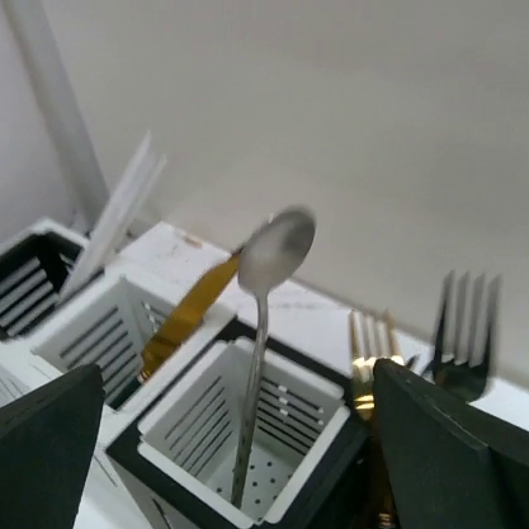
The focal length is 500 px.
How much reach is still needed along the approach axis to get level with the silver spoon at 279,246 in cm? Roughly is fine. 10
Looking down from my wrist, is the black fork at 462,367 off to my left? Write 1 for yes and 0 for no. 0
Quick one: is the silver spoon at 279,246 leftward of the tool tip? Write 1 for yes and 0 for no. 0
How far ahead along the tool axis is the black fork at 462,367 from the TCP in cm? Roughly is fine. 4
